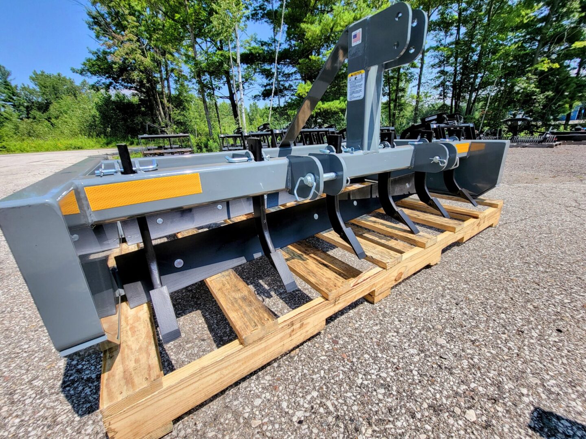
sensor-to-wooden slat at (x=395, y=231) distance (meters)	1.52
